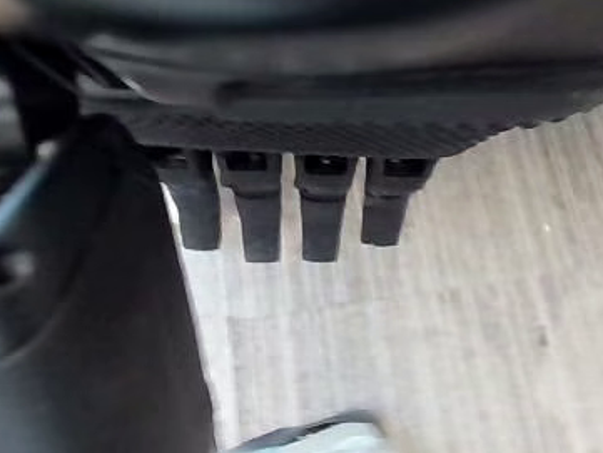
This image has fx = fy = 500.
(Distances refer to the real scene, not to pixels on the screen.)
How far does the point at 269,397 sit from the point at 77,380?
637 millimetres
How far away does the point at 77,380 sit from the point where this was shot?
59 millimetres
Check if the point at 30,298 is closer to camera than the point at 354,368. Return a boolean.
True
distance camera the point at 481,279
654 millimetres
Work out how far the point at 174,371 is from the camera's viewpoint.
73 millimetres
